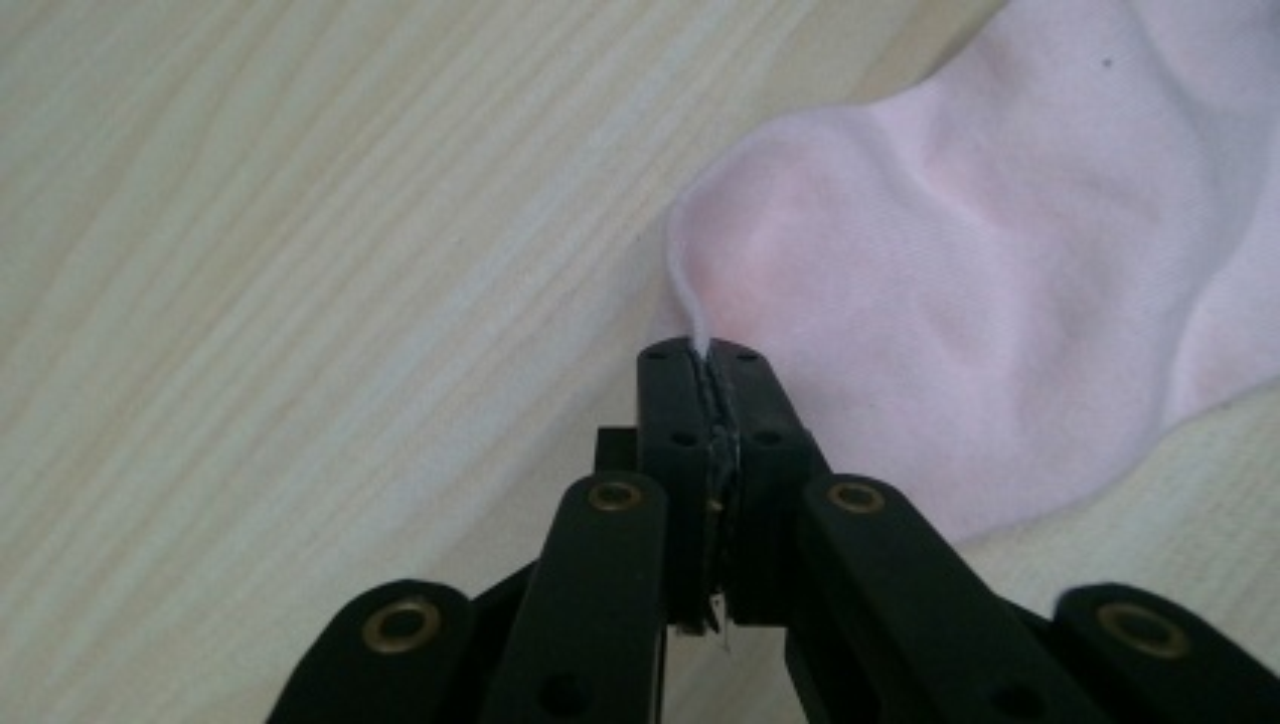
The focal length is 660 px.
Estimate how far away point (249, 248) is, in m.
0.137
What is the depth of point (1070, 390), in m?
0.110
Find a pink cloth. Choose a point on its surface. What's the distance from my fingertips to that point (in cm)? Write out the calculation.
Where the fingertips would meet: at (696, 405), depth ≈ 11.4 cm
Pink cloth: at (985, 248), depth ≈ 11.8 cm
Forward = object depth - fingertip depth = 11.8 - 11.4 = 0.4 cm
Right of the fingertips ≈ 5.3 cm
Down from the fingertips ≈ -2.8 cm
Distance = √(forward² + right² + down²) = √(0.4² + 5.3² + (-2.8)²) = 6.0 cm
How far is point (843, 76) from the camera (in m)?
0.130
